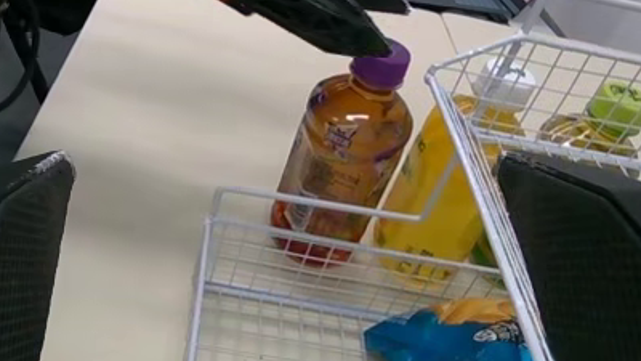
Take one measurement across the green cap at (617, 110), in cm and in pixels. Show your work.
True span ≈ 3.1 cm
Opposite edges: (602, 131), (635, 89)
Apparent span = √((635 − 602)² + (131 − 89)²) = 53 px
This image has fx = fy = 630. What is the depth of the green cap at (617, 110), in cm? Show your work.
Depth = focal length × true span ÷ apparent span = 630 × 3.1 ÷ 53 = 36.8 cm
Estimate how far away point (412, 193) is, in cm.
36.9
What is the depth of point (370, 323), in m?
0.37
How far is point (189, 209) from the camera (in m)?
0.41
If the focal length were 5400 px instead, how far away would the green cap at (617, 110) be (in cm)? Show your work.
Depth = focal length × true span ÷ apparent span = 5400 × 3.1 ÷ 53 = 315.8 cm
